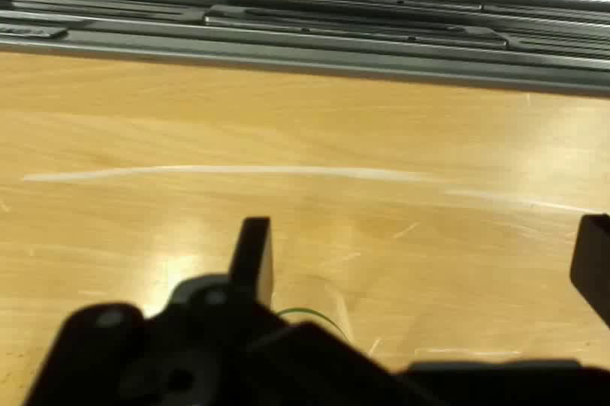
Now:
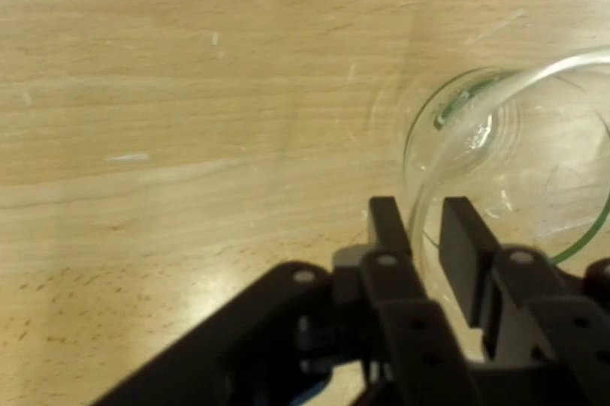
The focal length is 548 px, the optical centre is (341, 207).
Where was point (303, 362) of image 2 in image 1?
on the gripper
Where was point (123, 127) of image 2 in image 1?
[91, 276]
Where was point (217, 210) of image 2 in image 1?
hidden
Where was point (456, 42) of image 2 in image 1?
[314, 262]
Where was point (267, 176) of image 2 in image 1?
hidden
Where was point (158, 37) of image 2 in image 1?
[121, 232]
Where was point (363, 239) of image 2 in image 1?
hidden
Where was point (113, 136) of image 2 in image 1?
[84, 280]
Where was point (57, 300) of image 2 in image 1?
[30, 364]
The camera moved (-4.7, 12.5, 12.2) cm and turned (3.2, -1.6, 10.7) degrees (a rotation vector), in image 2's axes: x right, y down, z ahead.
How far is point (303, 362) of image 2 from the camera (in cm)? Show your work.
In image 1: it moves with the camera, so can't triangulate
Depth by eye ≈ 12.1 cm
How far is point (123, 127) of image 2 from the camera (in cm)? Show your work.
In image 1: (91, 276)
Lens distortion: small
Corrected for the turn = (91, 276) rotated by (-3.2, 1.6, -10.7) degrees = (126, 350)
Disparity in y = 350 − 127 = 223 px
Pixels from centre = 350 − 207 = 143 px
Depth = (focal length × move down − pixels from centre × move ahead) / disparity = (548 × 12.5 − 143 × 12.2) / 223 = (6850 − 1744.6) / 223 = 5105.4 / 223 = 22.9 cm
